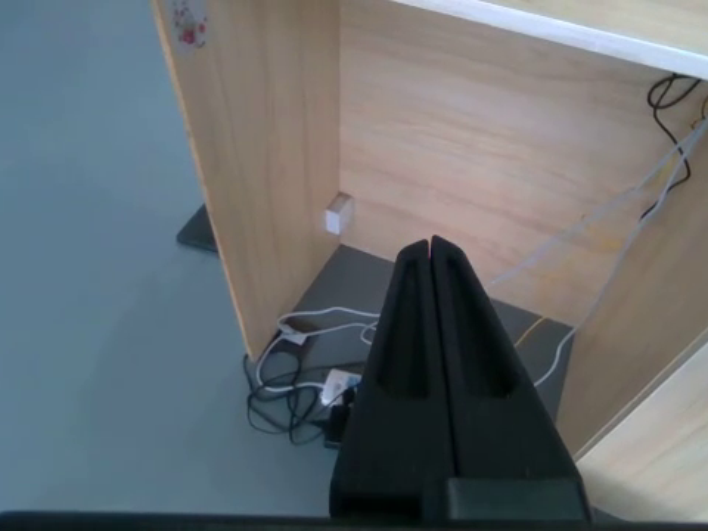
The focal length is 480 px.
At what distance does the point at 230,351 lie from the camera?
1217 millimetres

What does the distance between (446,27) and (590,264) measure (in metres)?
0.629

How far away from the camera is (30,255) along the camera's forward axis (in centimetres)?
139.4

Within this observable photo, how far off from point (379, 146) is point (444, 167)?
0.162 meters

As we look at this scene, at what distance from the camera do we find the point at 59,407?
3.681ft

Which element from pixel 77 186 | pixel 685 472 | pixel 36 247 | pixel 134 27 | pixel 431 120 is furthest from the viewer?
pixel 134 27

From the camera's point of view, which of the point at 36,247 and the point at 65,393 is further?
the point at 36,247

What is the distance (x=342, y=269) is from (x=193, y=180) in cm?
57.9

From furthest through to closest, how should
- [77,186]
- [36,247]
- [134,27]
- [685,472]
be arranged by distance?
[134,27] > [77,186] > [36,247] > [685,472]

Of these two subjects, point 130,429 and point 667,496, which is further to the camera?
point 130,429

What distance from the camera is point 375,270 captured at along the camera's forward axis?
1.377m

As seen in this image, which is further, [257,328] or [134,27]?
[134,27]

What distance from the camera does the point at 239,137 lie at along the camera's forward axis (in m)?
0.830

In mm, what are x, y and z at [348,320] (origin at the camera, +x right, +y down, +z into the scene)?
(-10, 145, 1272)

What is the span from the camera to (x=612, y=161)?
3.045 feet

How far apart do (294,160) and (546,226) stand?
588mm

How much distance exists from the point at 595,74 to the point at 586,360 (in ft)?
1.968

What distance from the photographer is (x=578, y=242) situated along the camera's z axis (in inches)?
42.85

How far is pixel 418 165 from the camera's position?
1.139 metres

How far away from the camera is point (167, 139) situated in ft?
5.566

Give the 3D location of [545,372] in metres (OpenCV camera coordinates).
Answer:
(0.489, 0.274, 1.199)

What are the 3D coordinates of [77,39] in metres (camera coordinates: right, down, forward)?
(-1.104, -0.911, 2.074)

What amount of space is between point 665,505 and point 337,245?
3.204ft
